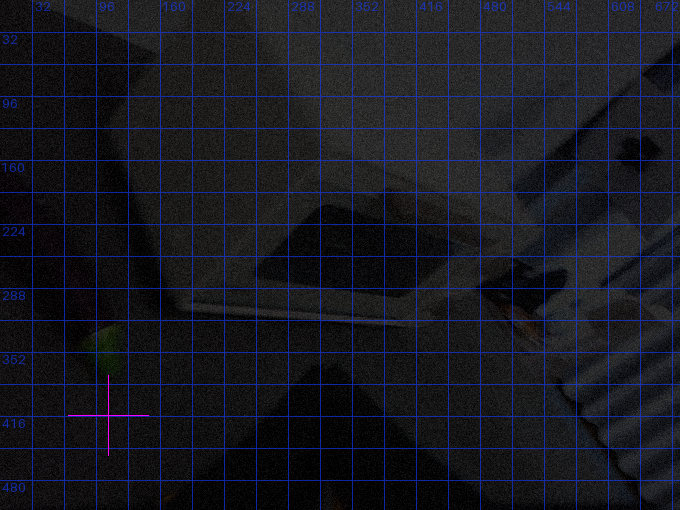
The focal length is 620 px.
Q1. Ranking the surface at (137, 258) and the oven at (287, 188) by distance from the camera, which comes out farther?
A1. the surface at (137, 258)

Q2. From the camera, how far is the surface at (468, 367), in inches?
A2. 32.1in

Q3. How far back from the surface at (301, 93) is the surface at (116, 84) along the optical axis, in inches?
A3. 10.0in

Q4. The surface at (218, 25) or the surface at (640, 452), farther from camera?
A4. the surface at (640, 452)

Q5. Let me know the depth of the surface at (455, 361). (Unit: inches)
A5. 31.4in

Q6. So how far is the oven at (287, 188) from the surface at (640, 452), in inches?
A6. 125.6in

